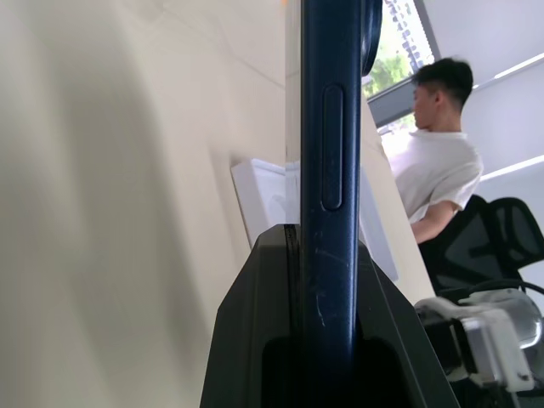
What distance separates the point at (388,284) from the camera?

7 cm.

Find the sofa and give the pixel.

There isn't a sofa in this view.

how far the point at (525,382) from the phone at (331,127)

27 cm.

